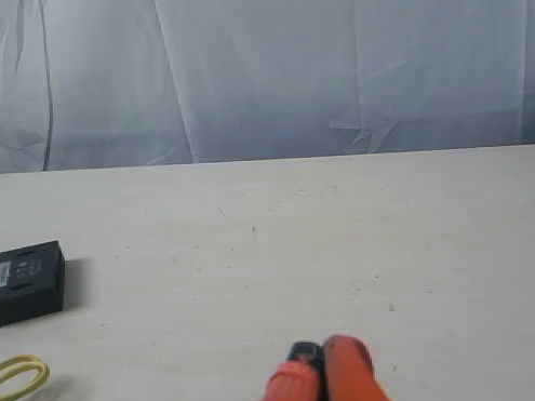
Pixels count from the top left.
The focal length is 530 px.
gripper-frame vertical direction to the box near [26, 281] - down
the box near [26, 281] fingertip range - 40.8cm
